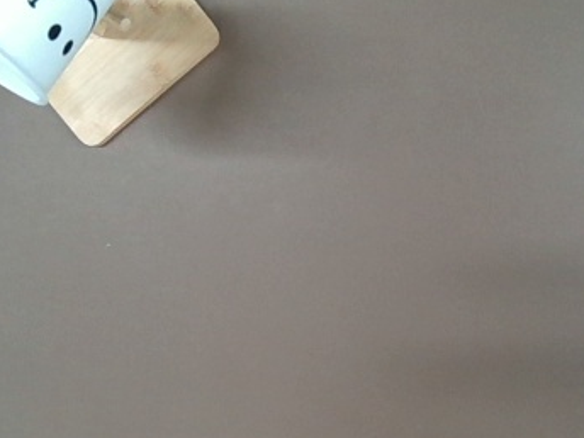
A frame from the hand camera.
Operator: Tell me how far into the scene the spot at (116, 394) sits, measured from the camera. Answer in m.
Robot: The spot at (116, 394) sits about 0.646 m away.
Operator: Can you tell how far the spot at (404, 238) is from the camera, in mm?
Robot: I'd estimate 611 mm.
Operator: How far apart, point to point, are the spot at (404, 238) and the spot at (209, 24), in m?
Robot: Straight line: 0.258 m.
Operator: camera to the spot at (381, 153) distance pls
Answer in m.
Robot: Close to 0.609 m.
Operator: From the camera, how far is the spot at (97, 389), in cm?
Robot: The depth is 64.7 cm.
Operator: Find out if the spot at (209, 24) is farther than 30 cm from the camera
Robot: Yes.
